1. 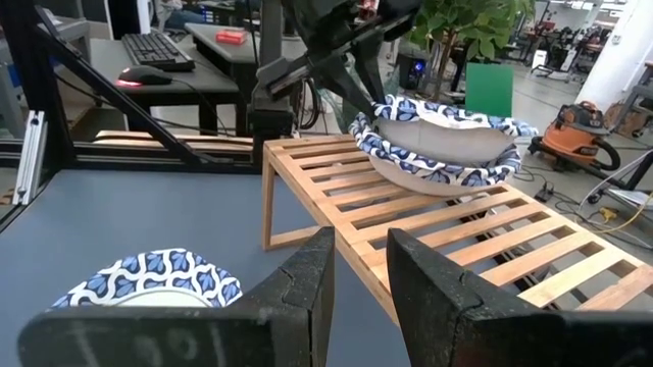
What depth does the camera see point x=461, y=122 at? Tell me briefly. The depth of point x=461, y=122 is 11.7 inches.
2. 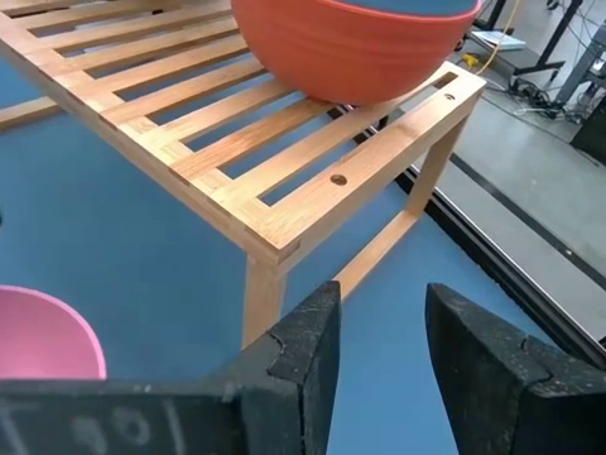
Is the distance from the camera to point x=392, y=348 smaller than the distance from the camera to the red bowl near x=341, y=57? no
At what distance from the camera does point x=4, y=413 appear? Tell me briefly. The distance from the camera to point x=4, y=413 is 1.5 inches.
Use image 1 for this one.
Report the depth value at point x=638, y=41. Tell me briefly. The camera sees point x=638, y=41 at a depth of 160.5 inches.
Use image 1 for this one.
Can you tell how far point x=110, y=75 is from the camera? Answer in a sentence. From where the picture was taken, point x=110, y=75 is about 34.1 inches away.
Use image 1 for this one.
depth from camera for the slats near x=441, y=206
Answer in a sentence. In camera coordinates, the slats near x=441, y=206 have a depth of 13.9 inches.
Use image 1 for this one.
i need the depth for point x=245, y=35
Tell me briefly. Measured from the camera, point x=245, y=35 is 45.7 inches away.
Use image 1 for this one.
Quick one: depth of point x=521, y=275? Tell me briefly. The camera depth at point x=521, y=275 is 10.7 inches.
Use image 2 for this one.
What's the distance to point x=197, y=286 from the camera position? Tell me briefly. The camera sees point x=197, y=286 at a depth of 14.0 inches.
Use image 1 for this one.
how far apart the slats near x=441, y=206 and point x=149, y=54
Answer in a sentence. Point x=149, y=54 lies at a distance from the slats near x=441, y=206 of about 40.2 inches.
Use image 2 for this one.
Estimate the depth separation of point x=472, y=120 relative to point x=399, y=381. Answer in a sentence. The distance from the camera to point x=472, y=120 minus the distance to point x=399, y=381 comes out to 84.3 inches.
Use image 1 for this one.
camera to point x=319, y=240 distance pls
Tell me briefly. The depth of point x=319, y=240 is 3.8 inches.
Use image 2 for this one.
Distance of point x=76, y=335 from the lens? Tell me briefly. The camera sees point x=76, y=335 at a depth of 9.7 inches.
